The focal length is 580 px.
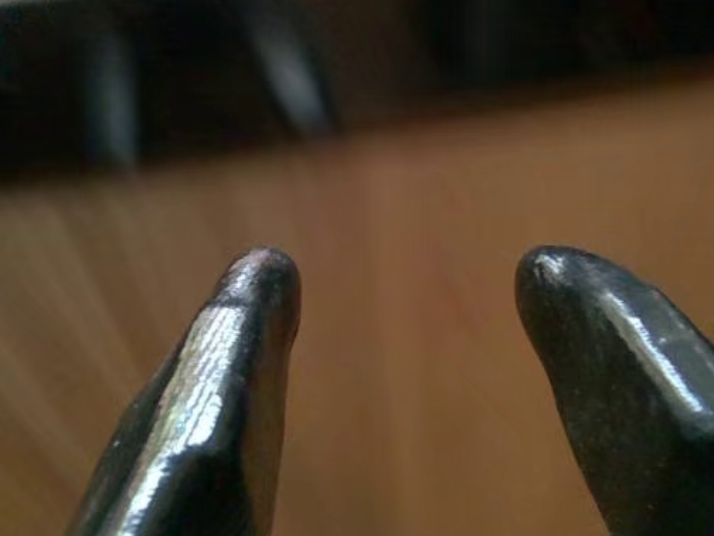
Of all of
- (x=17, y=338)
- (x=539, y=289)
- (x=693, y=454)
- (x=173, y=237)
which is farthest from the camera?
(x=17, y=338)

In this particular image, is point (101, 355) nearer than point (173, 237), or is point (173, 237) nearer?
point (173, 237)

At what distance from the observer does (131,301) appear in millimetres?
359

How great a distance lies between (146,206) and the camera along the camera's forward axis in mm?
307

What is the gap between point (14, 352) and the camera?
0.40 metres

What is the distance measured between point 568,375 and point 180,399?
5.5 centimetres

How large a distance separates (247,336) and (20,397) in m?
0.45

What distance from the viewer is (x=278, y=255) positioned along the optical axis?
9.8 centimetres

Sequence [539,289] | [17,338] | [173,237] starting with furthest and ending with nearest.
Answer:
[17,338] > [173,237] > [539,289]

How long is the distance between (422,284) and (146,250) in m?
0.17

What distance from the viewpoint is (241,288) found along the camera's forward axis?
82 mm

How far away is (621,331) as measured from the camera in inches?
2.79

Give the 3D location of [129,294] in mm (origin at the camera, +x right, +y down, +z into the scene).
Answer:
(-144, 16, 355)

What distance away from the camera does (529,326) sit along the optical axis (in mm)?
99

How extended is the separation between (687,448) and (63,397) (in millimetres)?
461

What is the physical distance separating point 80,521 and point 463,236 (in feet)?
0.91

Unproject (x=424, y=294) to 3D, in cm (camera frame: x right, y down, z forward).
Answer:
(4.1, 1.6, 34.8)

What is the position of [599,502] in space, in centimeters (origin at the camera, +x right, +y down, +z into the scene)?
(3.3, 3.2, 7.9)

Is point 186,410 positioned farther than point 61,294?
No

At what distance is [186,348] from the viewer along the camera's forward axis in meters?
0.07

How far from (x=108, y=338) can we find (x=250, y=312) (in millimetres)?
348

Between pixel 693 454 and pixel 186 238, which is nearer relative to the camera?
pixel 693 454

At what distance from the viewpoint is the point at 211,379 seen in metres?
0.07
